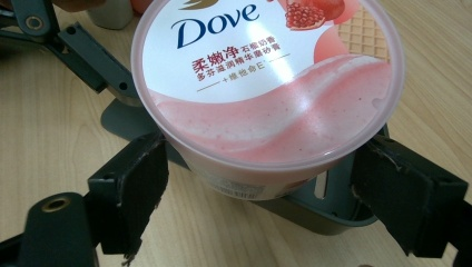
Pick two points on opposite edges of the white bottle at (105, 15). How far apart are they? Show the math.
True size ≈ 4.4 cm
Edge pixels: (88, 15), (131, 15)
Apparent size = 131 − 88 = 43 px
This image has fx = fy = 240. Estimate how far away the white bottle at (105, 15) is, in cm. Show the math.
Distance from the camera = focal length × true size ÷ apparent size = 240 × 4.4 ÷ 43 = 24.6 cm
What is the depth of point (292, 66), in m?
0.072
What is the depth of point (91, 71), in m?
0.098
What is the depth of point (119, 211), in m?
0.060
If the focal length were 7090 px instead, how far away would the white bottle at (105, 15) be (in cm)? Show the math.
Distance from the camera = focal length × true size ÷ apparent size = 7090 × 4.4 ÷ 43 = 725.5 cm
